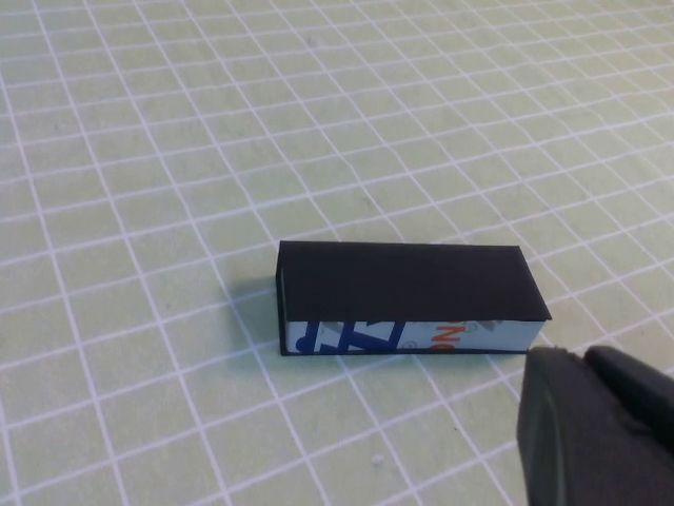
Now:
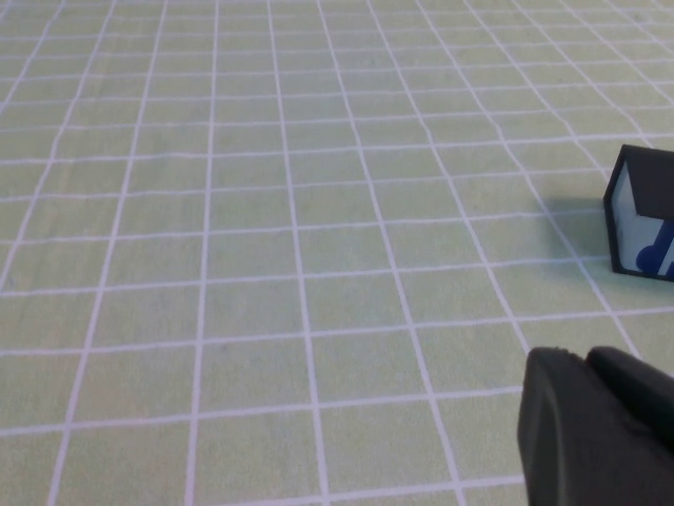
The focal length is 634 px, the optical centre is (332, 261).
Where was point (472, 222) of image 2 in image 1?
[165, 326]
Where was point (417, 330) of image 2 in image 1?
[119, 462]
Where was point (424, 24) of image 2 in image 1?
[109, 66]
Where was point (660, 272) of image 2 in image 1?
[315, 349]
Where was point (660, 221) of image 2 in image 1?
[306, 323]
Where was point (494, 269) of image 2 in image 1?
[185, 375]
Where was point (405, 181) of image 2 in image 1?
[101, 287]
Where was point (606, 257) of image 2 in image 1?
[276, 341]
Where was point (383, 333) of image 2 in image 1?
[88, 475]
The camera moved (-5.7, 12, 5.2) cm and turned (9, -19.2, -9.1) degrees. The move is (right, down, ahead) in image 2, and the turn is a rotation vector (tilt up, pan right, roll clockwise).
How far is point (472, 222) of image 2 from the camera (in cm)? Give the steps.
Match in image 1: (165, 326)
Lens distortion: small
Without the rotation = (165, 326) rotated by (-9, 19.2, 9.1) degrees = (363, 415)
Disparity in y = 415 - 222 = 193 px
Pixels from centre = 415 - 261 = 154 px
Depth = (focal length * move down - pixels from centre * move ahead) / disparity = (634 * 12 - 154 * 5.2) / 193 = (7608 - 800.8) / 193 = 6807.2 / 193 = 35.3 cm
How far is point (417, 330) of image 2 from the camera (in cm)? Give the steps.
Match in image 1: (119, 462)
Lens distortion: small
Without the rotation = (119, 462) rotated by (-9, 19.2, 9.1) degrees = (296, 542)
Disparity in y = 542 - 330 = 212 px
Pixels from centre = 542 - 261 = 281 px
Depth = (focal length * move down - pixels from centre * move ahead) / disparity = (634 * 12 - 281 * 5.2) / 212 = (7608 - 1461.2) / 212 = 6146.8 / 212 = 29.0 cm
